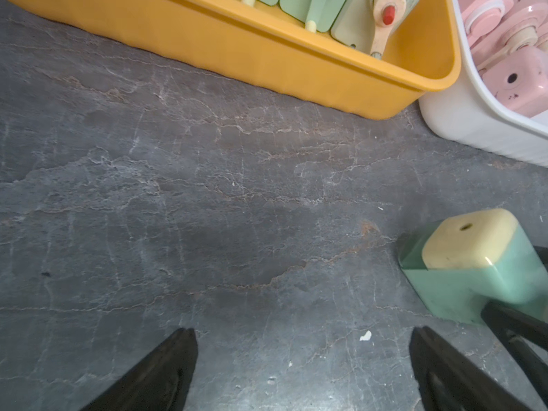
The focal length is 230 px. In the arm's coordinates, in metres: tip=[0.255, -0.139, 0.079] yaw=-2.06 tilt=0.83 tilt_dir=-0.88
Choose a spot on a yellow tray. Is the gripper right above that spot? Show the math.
Yellow tray: at (247, 43)
Going straight down, the gripper lands at: (261, 312)
Gap right in the image ≈ -0.028 m
Gap up in the image ≈ 0.157 m
Image right, in the arm's axes = (cos(yaw), sin(yaw)) = (cos(-2.06), sin(-2.06)) = (-0.470, -0.883)
Image up, in the arm's axes = (-sin(yaw), cos(yaw)) = (0.883, -0.470)
Move = gap right × image right + gap up × image up = -0.028 × (-0.470, -0.883) + 0.157 × (0.883, -0.470) = (0.152, -0.049) m
New position = tip + move = (0.255, -0.139) + (0.152, -0.049) = (0.407, -0.188) m
Distance to move = √(0.152² + (-0.049)²) = 0.160 m
Lined up (within 0.02 m)? 0.160 ≥ 0.02, so no
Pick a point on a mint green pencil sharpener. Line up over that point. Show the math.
Mint green pencil sharpener: at (468, 260)
Going straight down, the gripper lands at: (261, 312)
Gap right in the image ≈ 0.121 m
Gap up in the image ≈ 0.032 m
Image right, in the arm's axes = (cos(yaw), sin(yaw)) = (cos(-2.06), sin(-2.06)) = (-0.470, -0.883)
Image up, in the arm's axes = (-sin(yaw), cos(yaw)) = (0.883, -0.470)
Move = gap right × image right + gap up × image up = 0.121 × (-0.470, -0.883) + 0.032 × (0.883, -0.470) = (-0.029, -0.122) m
New position = tip + move = (0.255, -0.139) + (-0.029, -0.122) = (0.226, -0.261) m
Distance to move = √((-0.029)² + (-0.122)²) = 0.125 m
Lined up before moving (within 0.02 m)? 0.125 ≥ 0.02, so no
